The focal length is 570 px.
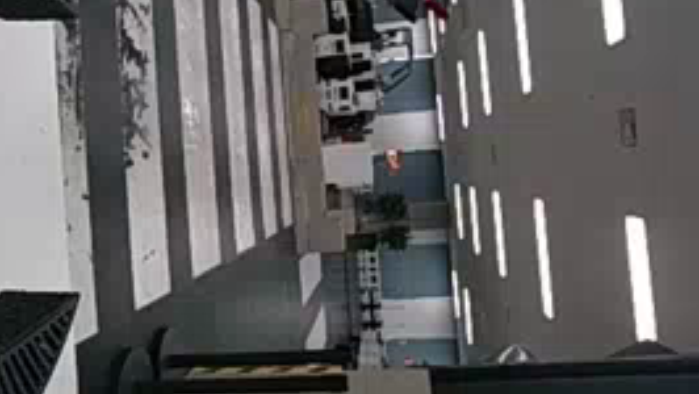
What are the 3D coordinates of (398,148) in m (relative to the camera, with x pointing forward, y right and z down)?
(13.461, 1.072, -1.147)

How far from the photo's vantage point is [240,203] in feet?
14.027

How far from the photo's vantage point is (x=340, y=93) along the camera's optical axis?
30.395 feet

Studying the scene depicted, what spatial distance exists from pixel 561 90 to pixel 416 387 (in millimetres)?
3529

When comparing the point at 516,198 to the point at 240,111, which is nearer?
the point at 240,111

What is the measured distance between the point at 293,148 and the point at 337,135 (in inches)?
129.29

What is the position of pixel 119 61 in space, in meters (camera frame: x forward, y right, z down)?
(2.348, -1.003, -0.589)

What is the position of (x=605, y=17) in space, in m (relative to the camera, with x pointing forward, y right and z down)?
(4.016, 1.717, -1.229)

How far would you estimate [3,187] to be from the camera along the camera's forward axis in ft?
1.624

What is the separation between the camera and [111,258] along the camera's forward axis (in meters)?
2.205

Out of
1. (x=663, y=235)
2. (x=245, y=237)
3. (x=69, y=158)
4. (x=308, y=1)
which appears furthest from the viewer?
(x=308, y=1)

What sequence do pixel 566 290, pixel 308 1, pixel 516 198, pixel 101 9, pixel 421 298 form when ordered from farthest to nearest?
1. pixel 421 298
2. pixel 516 198
3. pixel 308 1
4. pixel 566 290
5. pixel 101 9

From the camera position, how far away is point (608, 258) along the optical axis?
15.041ft

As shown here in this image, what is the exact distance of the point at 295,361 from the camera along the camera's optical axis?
2623mm

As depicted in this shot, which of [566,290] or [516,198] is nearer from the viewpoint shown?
[566,290]

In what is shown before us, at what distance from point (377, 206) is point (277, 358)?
1142.6 centimetres

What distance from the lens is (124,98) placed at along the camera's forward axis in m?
2.392

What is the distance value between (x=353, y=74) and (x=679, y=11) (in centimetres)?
678.2

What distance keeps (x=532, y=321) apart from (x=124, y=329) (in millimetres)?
5837

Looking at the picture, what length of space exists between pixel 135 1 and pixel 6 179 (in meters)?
2.343

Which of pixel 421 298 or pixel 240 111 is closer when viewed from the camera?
pixel 240 111

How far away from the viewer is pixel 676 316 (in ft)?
11.872

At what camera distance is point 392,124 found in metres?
13.352
